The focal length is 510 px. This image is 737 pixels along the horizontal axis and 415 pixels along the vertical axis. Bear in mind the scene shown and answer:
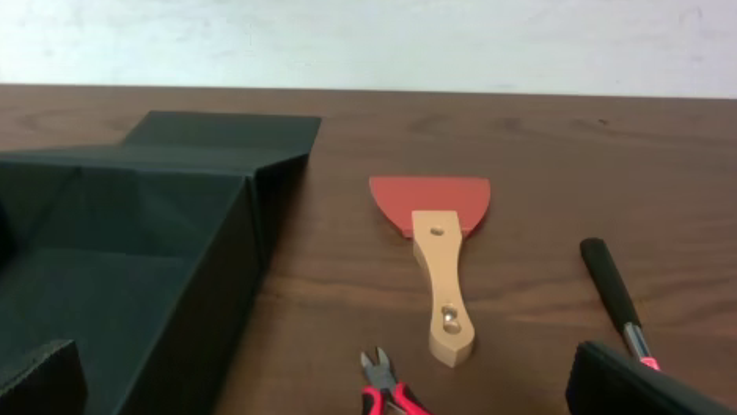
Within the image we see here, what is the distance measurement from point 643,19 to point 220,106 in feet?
1.505

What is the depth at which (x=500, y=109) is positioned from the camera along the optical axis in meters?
0.570

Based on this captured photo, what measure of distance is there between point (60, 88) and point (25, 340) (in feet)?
1.416

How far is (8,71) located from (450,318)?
65.1 centimetres

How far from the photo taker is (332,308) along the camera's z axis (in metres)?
0.333

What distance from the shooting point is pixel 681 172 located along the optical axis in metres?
0.469

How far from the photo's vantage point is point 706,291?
1.156 ft

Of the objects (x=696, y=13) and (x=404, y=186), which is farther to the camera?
(x=696, y=13)

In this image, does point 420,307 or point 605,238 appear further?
point 605,238

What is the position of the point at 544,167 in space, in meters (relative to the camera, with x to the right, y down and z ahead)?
(0.157, -0.036, 0.474)

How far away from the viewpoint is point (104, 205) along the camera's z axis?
0.343 m

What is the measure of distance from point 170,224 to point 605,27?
478 mm

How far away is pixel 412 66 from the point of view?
0.585 m

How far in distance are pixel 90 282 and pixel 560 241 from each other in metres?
0.342

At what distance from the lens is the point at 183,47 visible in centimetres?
58.7

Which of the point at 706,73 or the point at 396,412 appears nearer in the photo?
the point at 396,412

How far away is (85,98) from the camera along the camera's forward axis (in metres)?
0.593

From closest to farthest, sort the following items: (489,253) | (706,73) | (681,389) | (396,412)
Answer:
(681,389) < (396,412) < (489,253) < (706,73)

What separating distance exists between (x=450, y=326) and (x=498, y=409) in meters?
0.051

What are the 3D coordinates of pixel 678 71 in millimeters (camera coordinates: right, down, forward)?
(330, -146, 571)

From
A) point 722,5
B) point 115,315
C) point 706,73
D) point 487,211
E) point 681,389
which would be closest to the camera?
point 681,389

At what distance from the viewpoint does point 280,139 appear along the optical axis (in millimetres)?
509

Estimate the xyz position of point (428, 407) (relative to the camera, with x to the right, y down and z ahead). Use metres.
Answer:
(0.031, 0.107, 0.278)
